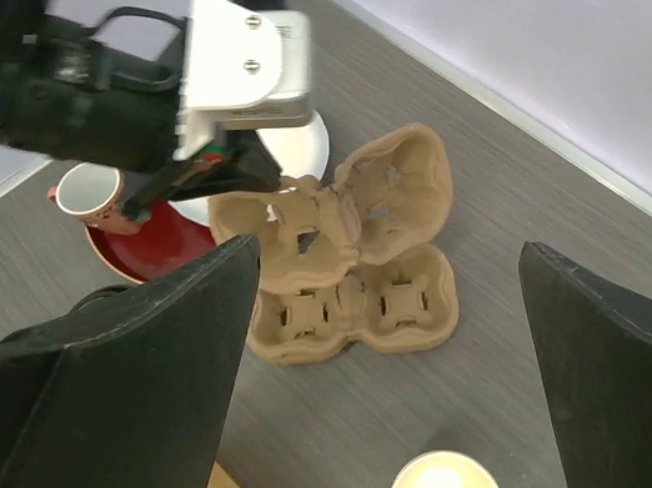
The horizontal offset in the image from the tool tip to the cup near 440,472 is 0.036m to the right.
